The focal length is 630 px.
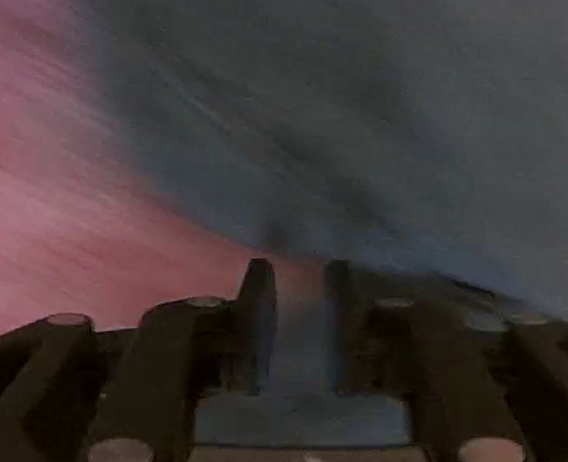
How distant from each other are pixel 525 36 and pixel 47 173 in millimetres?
234

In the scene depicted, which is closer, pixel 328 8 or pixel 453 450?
pixel 453 450

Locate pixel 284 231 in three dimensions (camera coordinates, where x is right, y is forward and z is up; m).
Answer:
(0.000, 0.206, 0.000)

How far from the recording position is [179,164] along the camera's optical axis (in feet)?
0.627

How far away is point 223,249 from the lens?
19.4 cm

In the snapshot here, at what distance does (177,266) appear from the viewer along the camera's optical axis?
0.611 feet

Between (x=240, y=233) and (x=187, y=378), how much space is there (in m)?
0.113

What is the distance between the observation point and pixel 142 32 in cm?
18.9

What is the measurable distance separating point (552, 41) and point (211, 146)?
0.205m

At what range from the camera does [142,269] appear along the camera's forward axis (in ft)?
0.592

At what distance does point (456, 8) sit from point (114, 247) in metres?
0.183

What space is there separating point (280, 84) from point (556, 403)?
15.7cm

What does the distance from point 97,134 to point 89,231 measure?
0.028 metres

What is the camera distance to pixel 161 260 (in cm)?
18.4

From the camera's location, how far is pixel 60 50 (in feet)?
0.578

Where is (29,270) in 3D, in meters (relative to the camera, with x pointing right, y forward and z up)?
(-0.068, 0.163, -0.012)

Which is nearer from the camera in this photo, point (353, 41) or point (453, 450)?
point (453, 450)

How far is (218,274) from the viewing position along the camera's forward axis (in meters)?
0.192

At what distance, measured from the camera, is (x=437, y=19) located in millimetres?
258

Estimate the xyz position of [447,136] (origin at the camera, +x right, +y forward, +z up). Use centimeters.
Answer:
(6.6, 25.3, 3.8)
